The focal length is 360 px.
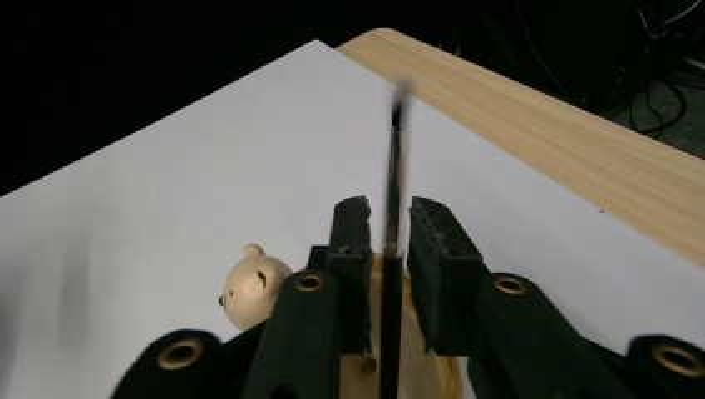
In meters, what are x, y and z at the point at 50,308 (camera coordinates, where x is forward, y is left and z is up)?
(0.279, 0.234, -0.085)

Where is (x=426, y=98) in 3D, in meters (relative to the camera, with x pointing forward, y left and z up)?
(0.377, -0.078, 0.105)

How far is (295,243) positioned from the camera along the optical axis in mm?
261

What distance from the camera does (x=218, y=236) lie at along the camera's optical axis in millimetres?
286

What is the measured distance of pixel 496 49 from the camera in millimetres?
1210

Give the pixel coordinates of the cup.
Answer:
(441, 374)

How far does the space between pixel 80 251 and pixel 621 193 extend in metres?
0.434

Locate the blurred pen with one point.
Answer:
(396, 150)

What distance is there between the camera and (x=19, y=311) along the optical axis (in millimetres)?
285

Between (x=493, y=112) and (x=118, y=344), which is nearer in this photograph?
(x=118, y=344)

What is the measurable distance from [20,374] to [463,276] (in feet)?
1.043

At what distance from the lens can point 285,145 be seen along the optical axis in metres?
0.345

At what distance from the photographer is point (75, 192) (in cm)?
38.1

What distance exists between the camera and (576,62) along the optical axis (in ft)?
3.736

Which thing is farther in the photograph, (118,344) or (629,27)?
(629,27)

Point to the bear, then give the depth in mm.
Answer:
(251, 288), 116 mm

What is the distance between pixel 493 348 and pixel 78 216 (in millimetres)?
410

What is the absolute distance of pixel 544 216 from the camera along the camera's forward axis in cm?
22.6

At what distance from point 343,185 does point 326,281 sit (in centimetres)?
21.9

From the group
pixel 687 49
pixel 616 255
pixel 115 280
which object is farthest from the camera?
pixel 687 49
